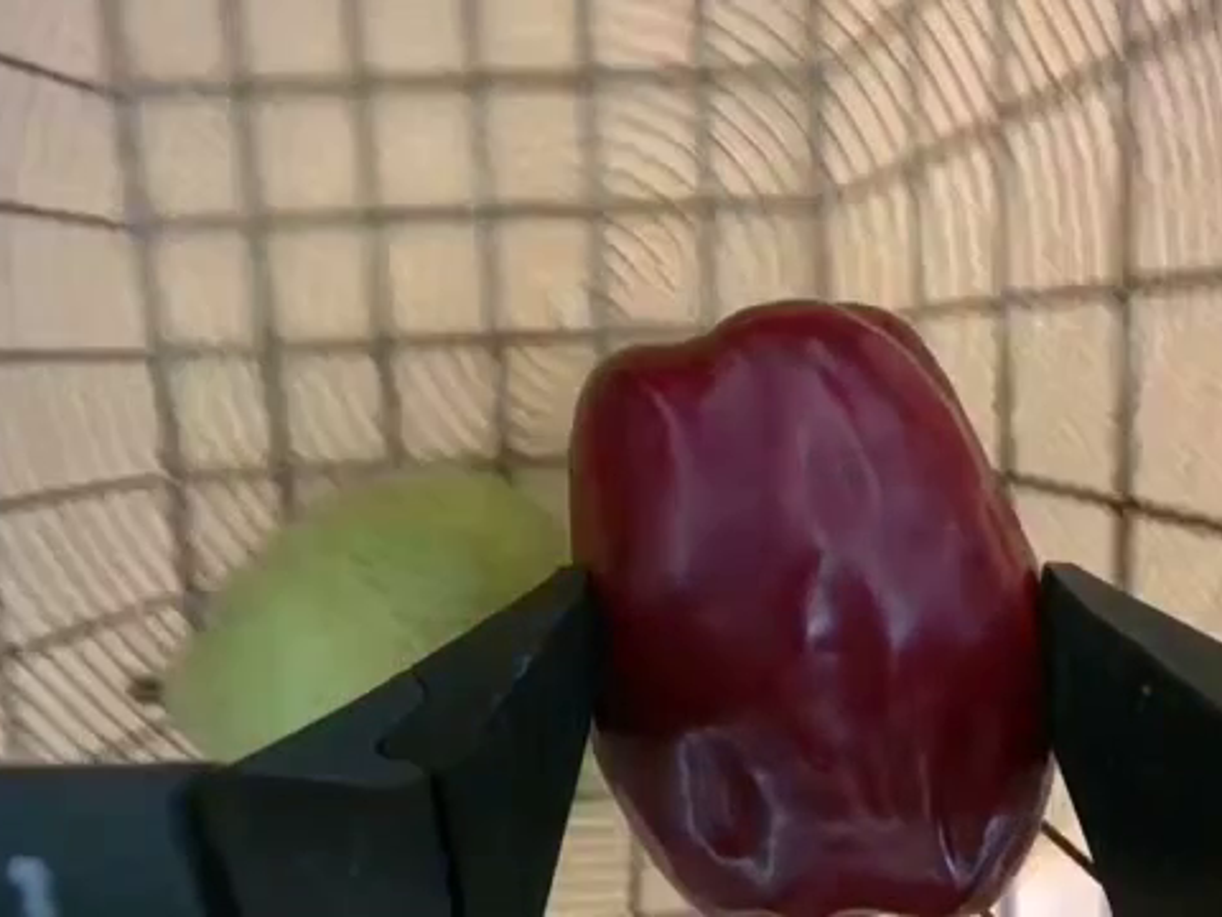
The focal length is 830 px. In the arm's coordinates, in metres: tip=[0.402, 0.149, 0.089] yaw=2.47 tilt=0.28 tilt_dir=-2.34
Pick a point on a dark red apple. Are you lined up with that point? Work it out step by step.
Dark red apple: at (808, 599)
Going straight down, the gripper lands at: (799, 603)
Gap right in the picture ≈ -0.002 m
Gap up in the picture ≈ 0.005 m
Picture right, in the arm's axes = (cos(yaw), sin(yaw)) = (cos(2.47), sin(2.47)) = (-0.783, 0.622)
Picture up, in the arm's axes = (-sin(yaw), cos(yaw)) = (-0.622, -0.783)
Move = gap right × picture right + gap up × picture up = -0.002 × (-0.783, 0.622) + 0.005 × (-0.622, -0.783) = (-0.002, -0.005) m
Target = tip + move = (0.402, 0.149) + (-0.002, -0.005) = (0.400, 0.144) m
Distance to move = √((-0.002)² + (-0.005)²) = 0.005 m
Lined up (within 0.02 m)? 0.005 < 0.02, so yes
